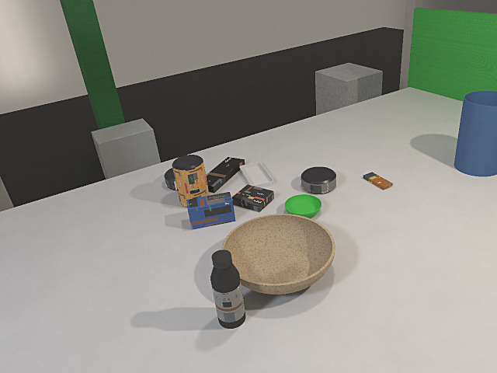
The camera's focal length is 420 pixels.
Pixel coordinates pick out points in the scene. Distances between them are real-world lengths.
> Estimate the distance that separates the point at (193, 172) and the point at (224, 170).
17.0 cm.
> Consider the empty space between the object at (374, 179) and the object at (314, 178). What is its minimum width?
7.2 cm.
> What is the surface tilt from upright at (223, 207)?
0 degrees.
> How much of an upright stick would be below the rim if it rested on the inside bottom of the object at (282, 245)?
5.3 cm.
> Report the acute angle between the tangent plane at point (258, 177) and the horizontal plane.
0 degrees.
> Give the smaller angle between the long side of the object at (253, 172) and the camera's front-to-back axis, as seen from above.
13 degrees.
